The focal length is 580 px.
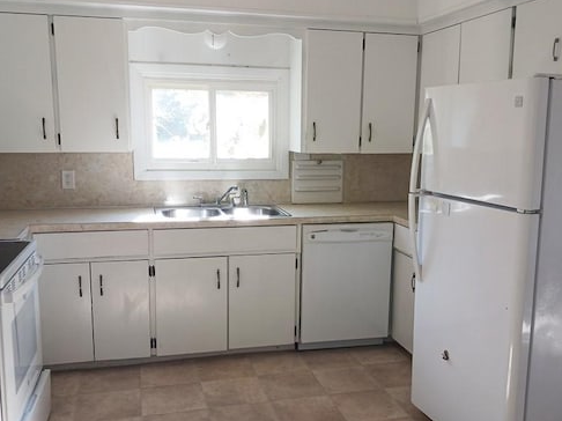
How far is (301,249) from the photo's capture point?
11.4 feet

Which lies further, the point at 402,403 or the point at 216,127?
the point at 216,127

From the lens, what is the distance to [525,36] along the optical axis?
280 centimetres

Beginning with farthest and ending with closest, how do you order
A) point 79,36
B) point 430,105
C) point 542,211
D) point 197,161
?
1. point 197,161
2. point 79,36
3. point 430,105
4. point 542,211

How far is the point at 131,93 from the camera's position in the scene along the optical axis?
12.3ft

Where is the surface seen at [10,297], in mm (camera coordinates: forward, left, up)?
(2064, 950, -308)

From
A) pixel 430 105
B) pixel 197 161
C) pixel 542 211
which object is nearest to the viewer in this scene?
pixel 542 211

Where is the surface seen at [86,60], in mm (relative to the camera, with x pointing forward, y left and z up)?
(3333, 1096, 842)

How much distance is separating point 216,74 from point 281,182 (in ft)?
2.74

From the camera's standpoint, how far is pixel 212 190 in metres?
3.93

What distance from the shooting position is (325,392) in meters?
3.07

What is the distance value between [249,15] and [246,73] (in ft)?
1.67

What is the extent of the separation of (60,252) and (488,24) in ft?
8.48

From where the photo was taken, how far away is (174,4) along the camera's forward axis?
3319 mm

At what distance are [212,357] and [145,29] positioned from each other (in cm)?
208

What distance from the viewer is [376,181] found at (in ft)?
13.7

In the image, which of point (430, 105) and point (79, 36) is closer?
point (430, 105)

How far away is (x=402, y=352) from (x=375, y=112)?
153cm

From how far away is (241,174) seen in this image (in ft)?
13.0

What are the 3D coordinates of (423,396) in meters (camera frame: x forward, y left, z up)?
(2.72, -0.68, -0.88)

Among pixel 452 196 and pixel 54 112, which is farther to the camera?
pixel 54 112

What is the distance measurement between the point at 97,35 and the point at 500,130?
2297mm

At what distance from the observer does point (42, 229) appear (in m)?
3.12
